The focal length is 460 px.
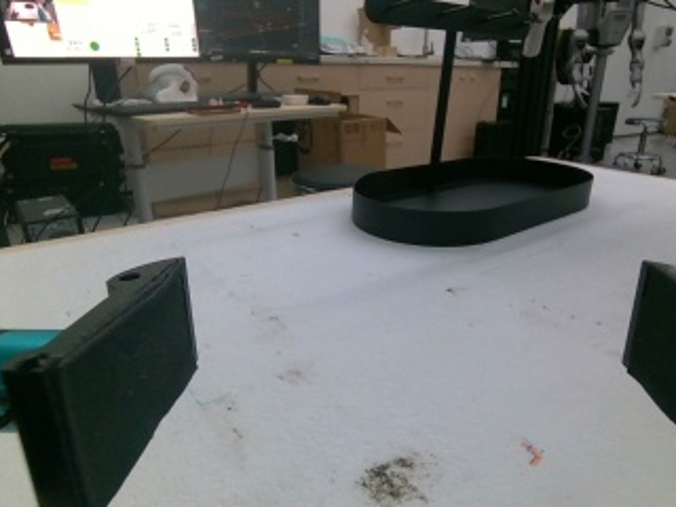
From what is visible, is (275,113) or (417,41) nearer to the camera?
(275,113)

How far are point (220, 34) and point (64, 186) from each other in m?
1.405

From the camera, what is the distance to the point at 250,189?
2.230 m

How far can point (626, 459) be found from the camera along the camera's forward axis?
16.6 centimetres

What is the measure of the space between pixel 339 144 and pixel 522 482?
2.199 metres

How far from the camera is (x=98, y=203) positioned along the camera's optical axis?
2.620m

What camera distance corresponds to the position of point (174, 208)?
204.3cm

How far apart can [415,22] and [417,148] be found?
2656mm

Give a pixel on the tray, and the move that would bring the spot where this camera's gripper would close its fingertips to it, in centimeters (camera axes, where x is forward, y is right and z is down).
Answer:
(472,197), offset (39.2, 13.4, -7.0)

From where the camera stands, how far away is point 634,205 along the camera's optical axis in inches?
18.86

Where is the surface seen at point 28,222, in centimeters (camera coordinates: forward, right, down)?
(145.8, -95.1, -9.4)

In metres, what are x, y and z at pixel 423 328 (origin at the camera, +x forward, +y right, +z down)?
(0.255, 0.048, 0.042)

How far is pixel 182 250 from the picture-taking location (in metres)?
0.370

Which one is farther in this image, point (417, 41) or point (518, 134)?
point (417, 41)

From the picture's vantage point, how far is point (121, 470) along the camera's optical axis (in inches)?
2.58

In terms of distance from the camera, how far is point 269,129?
2.039 m

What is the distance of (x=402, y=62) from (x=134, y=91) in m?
1.518

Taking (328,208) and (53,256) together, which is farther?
(328,208)
